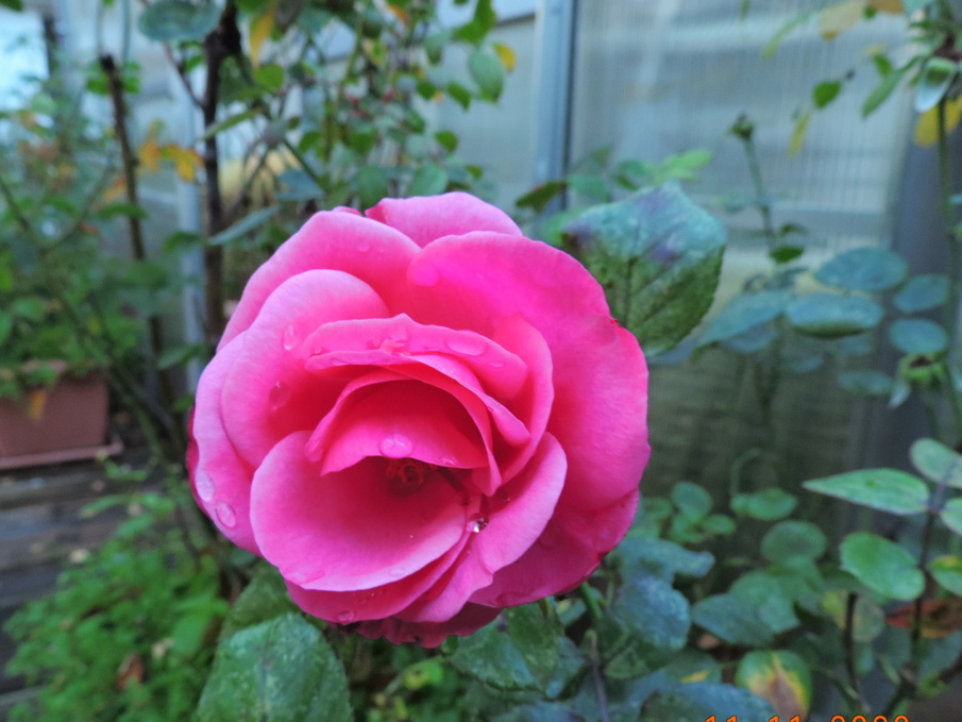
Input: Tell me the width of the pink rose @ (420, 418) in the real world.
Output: 100mm.
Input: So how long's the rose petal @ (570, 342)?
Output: 65mm.
